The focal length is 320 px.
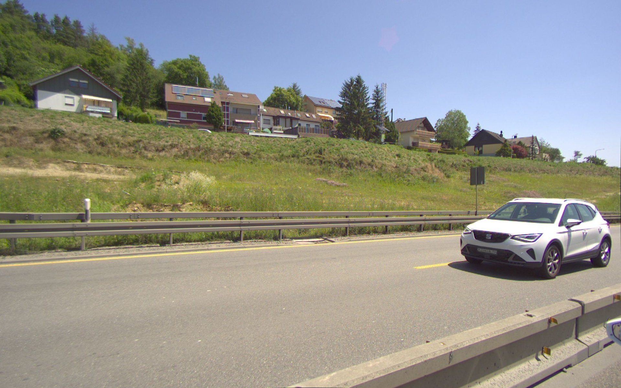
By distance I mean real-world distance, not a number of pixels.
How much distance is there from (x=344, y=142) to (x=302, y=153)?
6.59 metres

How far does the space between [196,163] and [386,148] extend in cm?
2704

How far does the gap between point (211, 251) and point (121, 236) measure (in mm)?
2549

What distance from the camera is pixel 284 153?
42371mm

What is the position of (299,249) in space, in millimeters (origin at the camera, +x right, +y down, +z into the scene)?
(-359, 1346, 8341)

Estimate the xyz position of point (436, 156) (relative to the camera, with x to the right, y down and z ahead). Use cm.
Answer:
(2253, -693, 5805)

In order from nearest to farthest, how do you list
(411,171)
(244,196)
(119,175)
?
(244,196), (119,175), (411,171)

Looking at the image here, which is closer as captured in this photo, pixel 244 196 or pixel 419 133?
pixel 244 196

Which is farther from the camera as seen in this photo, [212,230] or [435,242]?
[435,242]

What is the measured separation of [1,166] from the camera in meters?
25.7

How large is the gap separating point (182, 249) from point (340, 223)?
5395 mm

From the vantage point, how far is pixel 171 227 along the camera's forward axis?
27.9 ft

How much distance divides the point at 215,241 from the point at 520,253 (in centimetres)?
750

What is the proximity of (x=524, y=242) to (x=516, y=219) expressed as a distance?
2.37 ft

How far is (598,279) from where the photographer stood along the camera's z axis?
5.92 m

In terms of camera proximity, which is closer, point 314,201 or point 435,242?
point 435,242

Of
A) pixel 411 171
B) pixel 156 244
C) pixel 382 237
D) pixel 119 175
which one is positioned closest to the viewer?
pixel 156 244

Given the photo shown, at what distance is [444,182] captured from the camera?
40913 millimetres

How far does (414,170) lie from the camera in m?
43.6

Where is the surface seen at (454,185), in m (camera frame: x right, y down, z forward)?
(18.21, -1.41, 41.00)

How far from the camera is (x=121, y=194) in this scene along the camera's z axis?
14288 millimetres

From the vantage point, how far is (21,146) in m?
29.3

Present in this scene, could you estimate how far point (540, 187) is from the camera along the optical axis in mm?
45577
